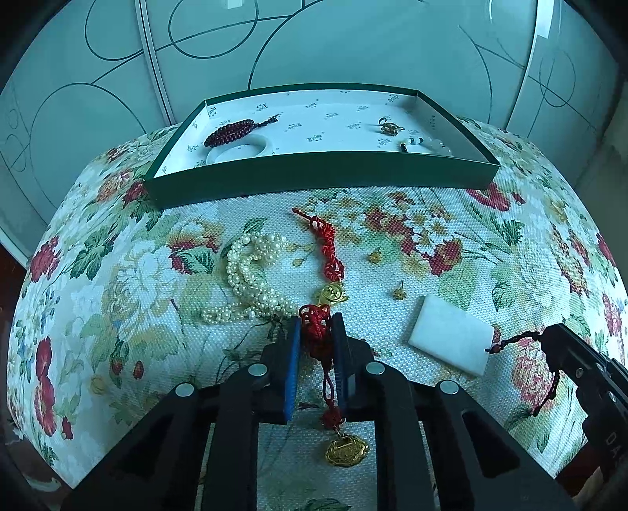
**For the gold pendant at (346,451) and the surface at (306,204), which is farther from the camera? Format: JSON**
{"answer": "surface at (306,204)"}

